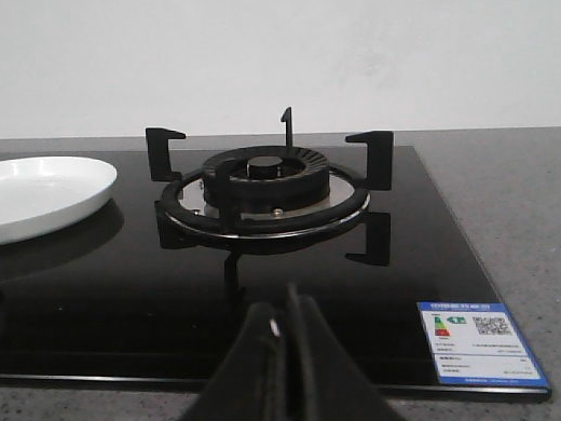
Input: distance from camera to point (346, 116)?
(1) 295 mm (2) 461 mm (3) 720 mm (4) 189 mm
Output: 3
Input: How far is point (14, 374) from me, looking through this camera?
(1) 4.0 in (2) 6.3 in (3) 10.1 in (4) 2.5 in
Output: 3
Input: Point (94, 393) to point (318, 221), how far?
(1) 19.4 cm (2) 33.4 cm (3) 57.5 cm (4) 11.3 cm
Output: 1
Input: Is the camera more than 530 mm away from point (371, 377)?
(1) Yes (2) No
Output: 2
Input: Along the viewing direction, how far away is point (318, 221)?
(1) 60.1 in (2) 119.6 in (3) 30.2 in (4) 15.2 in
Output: 4
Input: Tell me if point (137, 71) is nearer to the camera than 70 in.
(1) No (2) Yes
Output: 2
